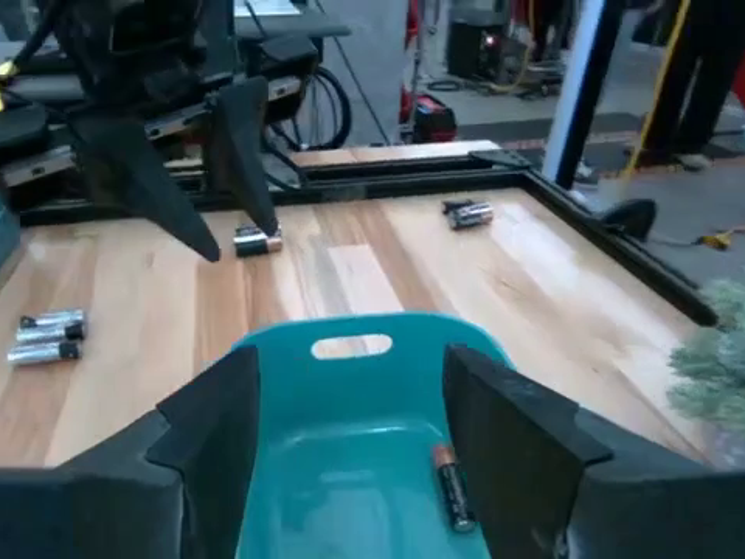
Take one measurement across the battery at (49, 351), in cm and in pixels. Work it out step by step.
Physical span ≈ 5.2 cm
Edges: (7, 356), (80, 349)
Span in pixels = √((80 - 7)² + (356 - 349)²) = 73 px
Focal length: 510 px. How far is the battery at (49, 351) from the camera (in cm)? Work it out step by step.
Depth = focal length × physical span / span in pixels = 510 × 5.2 / 73 = 36.3 cm
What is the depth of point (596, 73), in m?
2.167
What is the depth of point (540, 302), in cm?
43.2
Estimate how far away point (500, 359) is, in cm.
26.1
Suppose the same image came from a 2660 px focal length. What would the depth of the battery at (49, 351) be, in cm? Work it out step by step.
Depth = focal length × physical span / span in pixels = 2660 × 5.2 / 73 = 189.5 cm
